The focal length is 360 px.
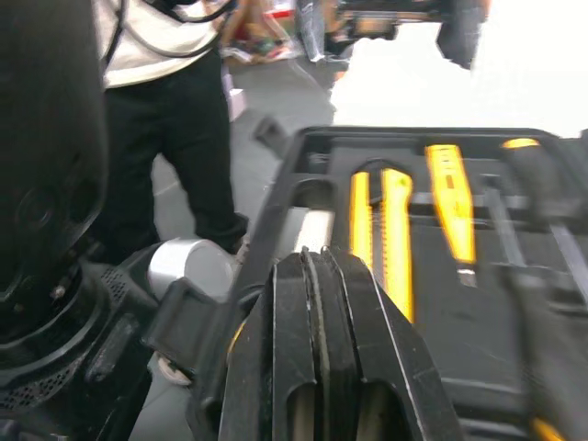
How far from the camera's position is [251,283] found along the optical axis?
0.557ft

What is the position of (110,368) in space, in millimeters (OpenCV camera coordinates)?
(-127, 102, 249)

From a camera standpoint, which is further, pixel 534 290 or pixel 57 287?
pixel 57 287

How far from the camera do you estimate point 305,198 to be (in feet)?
0.751

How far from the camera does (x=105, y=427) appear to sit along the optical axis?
0.840 ft

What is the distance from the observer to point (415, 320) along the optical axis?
0.155m

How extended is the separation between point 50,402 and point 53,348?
0.107ft

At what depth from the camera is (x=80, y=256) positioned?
0.793ft

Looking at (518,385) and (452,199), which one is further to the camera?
(452,199)

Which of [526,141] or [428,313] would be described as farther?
[526,141]

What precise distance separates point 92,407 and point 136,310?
72 millimetres

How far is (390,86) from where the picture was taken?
1.285ft

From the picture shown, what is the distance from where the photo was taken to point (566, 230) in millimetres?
187

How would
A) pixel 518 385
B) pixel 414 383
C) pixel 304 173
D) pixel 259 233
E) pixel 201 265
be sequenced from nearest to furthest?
1. pixel 414 383
2. pixel 518 385
3. pixel 259 233
4. pixel 304 173
5. pixel 201 265

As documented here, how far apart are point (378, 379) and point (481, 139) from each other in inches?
9.73

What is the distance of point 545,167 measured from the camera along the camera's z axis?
21.8 centimetres

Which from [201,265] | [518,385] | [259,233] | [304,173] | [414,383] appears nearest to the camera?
[414,383]

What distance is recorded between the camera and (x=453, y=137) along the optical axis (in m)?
0.262

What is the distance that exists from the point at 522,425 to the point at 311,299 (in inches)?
4.43

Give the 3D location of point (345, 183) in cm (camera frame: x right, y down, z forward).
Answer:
(3.5, -2.6, 24.1)

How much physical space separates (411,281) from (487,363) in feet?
0.149

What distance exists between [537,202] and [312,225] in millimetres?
129

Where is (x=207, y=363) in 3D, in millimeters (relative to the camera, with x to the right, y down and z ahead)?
(-33, 54, 139)
